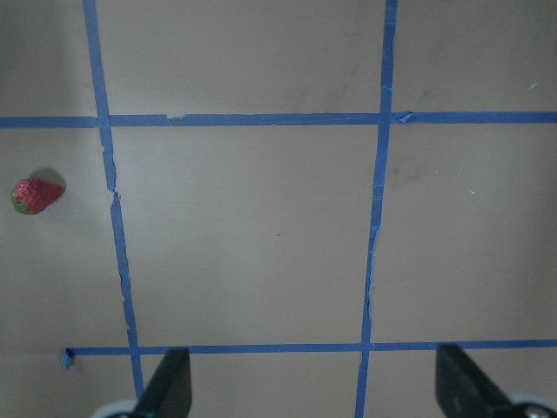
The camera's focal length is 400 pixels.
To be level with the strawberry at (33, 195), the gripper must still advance 18.5 cm.
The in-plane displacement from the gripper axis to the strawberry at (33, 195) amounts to 22.3 cm to the left and 5.1 cm up.
